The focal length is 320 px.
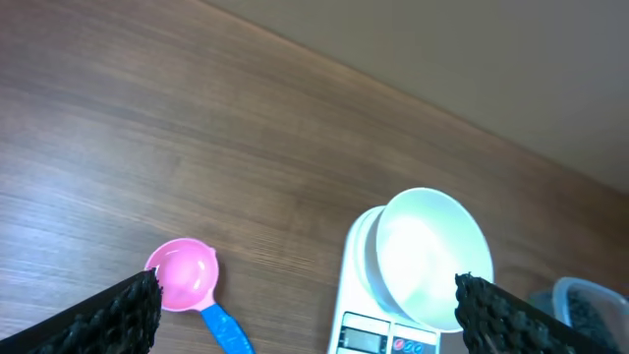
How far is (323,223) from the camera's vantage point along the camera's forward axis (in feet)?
1.474

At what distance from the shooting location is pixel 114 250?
349mm

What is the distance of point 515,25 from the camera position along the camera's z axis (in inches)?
17.98

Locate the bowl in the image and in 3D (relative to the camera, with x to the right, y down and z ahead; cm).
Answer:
(432, 258), at (16.2, 11.1, 43.9)

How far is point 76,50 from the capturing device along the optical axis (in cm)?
41.9

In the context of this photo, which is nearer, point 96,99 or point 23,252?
point 23,252

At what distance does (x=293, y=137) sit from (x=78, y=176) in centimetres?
27.6

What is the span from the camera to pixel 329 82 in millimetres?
555

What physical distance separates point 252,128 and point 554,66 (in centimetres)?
48.4

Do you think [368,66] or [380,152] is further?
[368,66]

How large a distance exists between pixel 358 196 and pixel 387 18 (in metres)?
0.277

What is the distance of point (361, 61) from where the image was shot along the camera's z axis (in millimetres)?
571

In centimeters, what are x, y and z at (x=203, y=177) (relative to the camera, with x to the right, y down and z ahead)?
(-14.5, -0.1, 41.5)

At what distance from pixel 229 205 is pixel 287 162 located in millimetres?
105

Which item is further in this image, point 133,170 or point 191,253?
point 133,170

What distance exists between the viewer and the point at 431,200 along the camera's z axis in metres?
0.414

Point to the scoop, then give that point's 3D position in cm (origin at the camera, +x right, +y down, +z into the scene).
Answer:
(185,273), at (-14.7, 10.8, 35.9)

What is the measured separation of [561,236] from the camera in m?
0.615

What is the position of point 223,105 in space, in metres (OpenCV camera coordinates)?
(-0.134, -0.106, 0.465)
